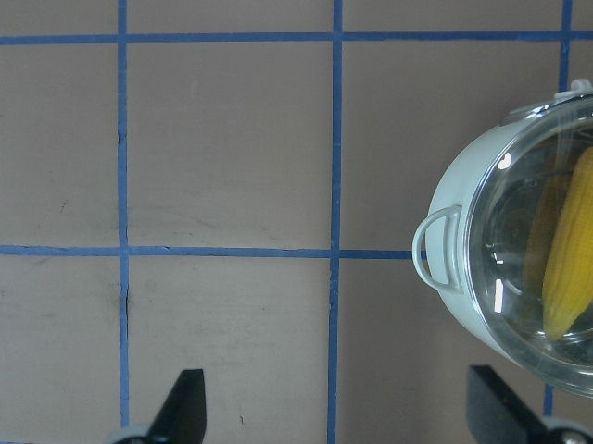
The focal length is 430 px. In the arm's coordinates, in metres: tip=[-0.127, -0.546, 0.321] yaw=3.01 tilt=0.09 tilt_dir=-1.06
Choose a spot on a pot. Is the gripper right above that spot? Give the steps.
Pot: at (448, 199)
Where the gripper would land: (325, 265)
Offset right in the picture ≈ 0.111 m
Offset up in the picture ≈ 0.070 m
Picture right, in the arm's axes = (cos(yaw), sin(yaw)) = (cos(3.01), sin(3.01)) = (-0.991, 0.131)
Picture up, in the arm's axes = (-sin(yaw), cos(yaw)) = (-0.131, -0.991)
Move = offset right × picture right + offset up × picture up = 0.111 × (-0.991, 0.131) + 0.070 × (-0.131, -0.991) = (-0.119, -0.055) m
Target = tip + move = (-0.127, -0.546) + (-0.119, -0.055) = (-0.246, -0.601) m
Length of the move = √((-0.119)² + (-0.055)²) = 0.131 m
Lined up (within 0.02 m)? 0.131 ≥ 0.02, so no
